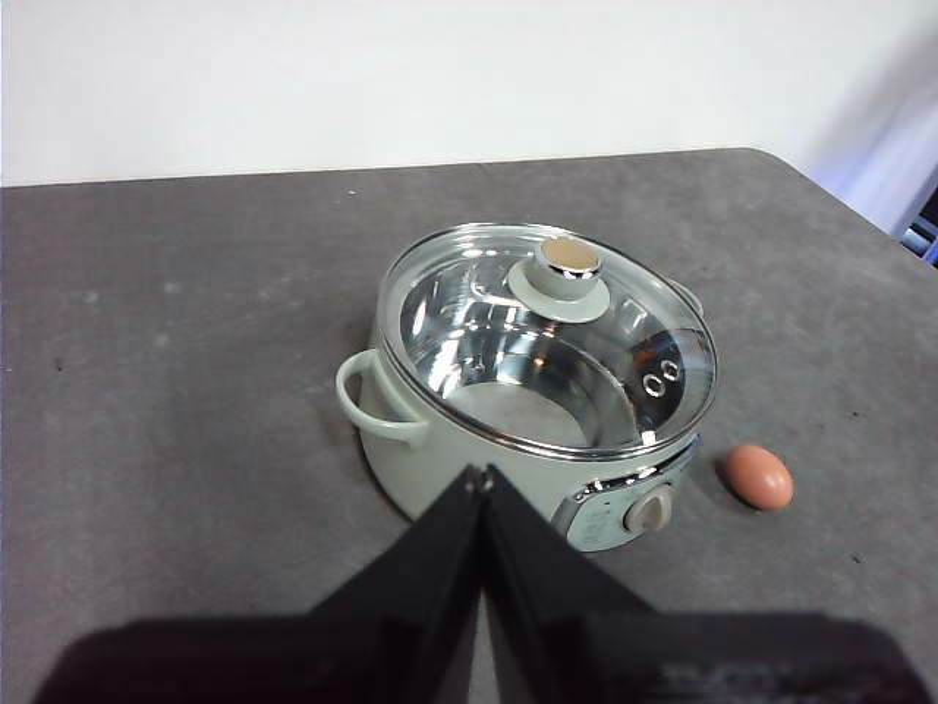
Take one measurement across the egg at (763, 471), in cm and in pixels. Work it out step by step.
Real size ≈ 4.5 cm
Edge pixels: (742, 499), (775, 456)
Apparent size = √((775 − 742)² + (499 − 456)²) = 54 px
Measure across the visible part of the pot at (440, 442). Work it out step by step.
Real size ≈ 21.1 cm
Edge pixels: (375, 334), (693, 445)
Apparent size = √((693 − 375)² + (445 − 334)²) = 337 px
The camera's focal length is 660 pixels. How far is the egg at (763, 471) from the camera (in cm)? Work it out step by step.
Distance = focal length × real size / apparent size = 660 × 4.5 / 54 = 55.0 cm
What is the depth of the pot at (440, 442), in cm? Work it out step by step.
Distance = focal length × real size / apparent size = 660 × 21.1 / 337 = 41.3 cm
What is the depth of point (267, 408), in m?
0.534
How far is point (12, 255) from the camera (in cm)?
60.7
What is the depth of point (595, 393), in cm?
54.8
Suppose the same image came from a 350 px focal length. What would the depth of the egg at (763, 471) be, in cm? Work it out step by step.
Distance = focal length × real size / apparent size = 350 × 4.5 / 54 = 29.2 cm
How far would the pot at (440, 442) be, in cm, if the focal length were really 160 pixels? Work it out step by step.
Distance = focal length × real size / apparent size = 160 × 21.1 / 337 = 10.0 cm
